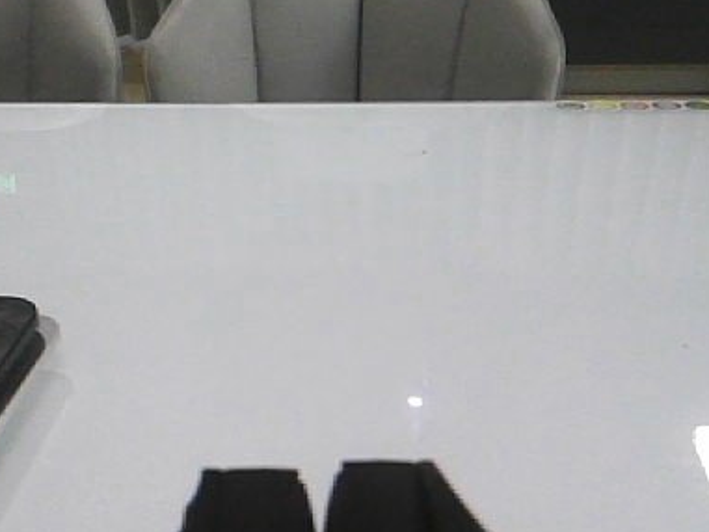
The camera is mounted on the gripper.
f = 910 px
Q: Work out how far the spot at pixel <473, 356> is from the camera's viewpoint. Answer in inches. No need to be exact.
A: 19 in
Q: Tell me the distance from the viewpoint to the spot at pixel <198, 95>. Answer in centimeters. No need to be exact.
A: 109 cm
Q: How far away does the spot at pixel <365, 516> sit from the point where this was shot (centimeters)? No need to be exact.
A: 10 cm
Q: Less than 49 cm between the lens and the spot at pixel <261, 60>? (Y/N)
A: N
